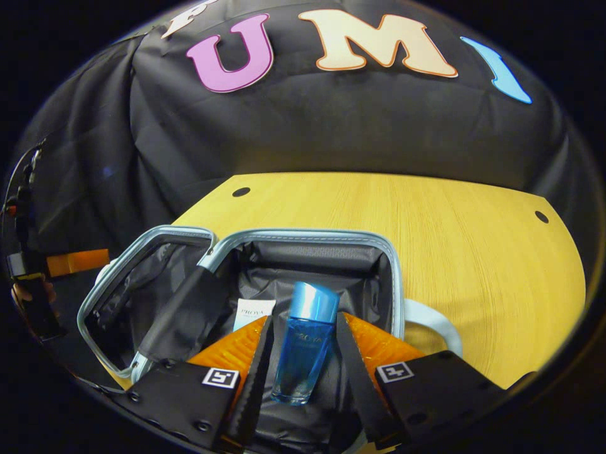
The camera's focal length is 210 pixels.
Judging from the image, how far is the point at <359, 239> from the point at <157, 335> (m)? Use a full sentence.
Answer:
Going straight from the point at <359, 239> to the point at <157, 335> covers 0.269 m.
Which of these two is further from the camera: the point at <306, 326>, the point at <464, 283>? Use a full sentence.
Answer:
Seen from the camera, of the point at <306, 326> and the point at <464, 283> the further one is the point at <464, 283>.
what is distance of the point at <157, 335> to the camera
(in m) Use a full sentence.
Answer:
The point at <157, 335> has a depth from the camera of 0.145 m.
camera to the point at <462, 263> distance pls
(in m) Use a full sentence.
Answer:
From the look of it, the point at <462, 263> is 0.254 m from the camera.
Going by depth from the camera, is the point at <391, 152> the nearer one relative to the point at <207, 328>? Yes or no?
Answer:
no
